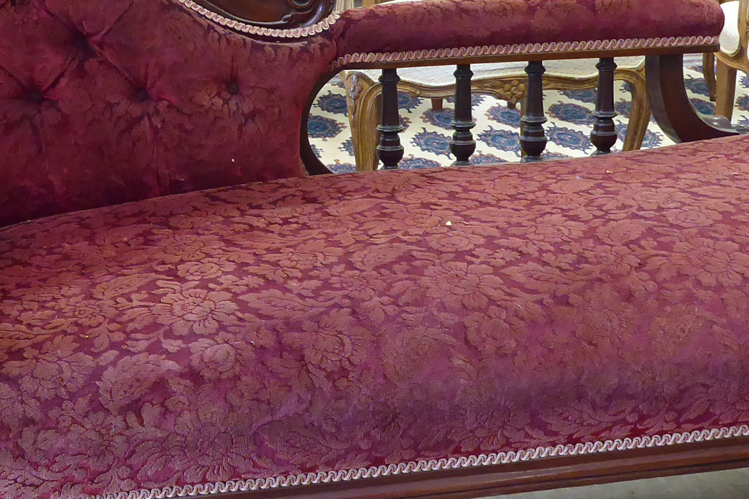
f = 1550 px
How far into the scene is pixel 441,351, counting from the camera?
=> 1.505m
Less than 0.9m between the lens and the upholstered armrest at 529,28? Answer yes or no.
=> No
